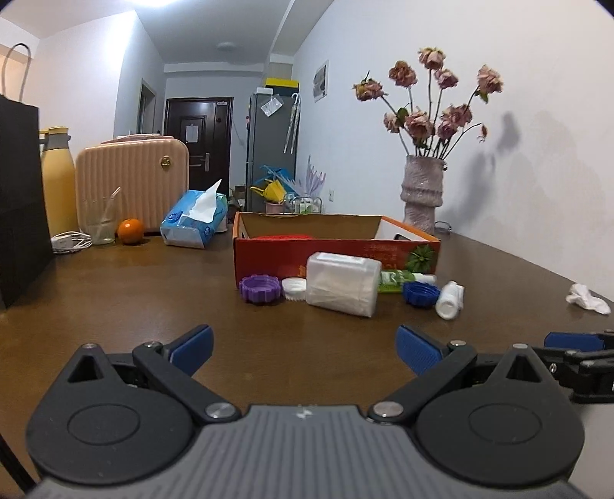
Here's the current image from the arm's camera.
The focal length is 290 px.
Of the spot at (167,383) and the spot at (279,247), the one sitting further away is the spot at (279,247).
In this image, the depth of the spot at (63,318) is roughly 25.2 cm.
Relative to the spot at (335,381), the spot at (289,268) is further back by 17.3 cm.
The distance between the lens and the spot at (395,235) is 57.5 cm.
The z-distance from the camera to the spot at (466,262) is 58.0 cm.
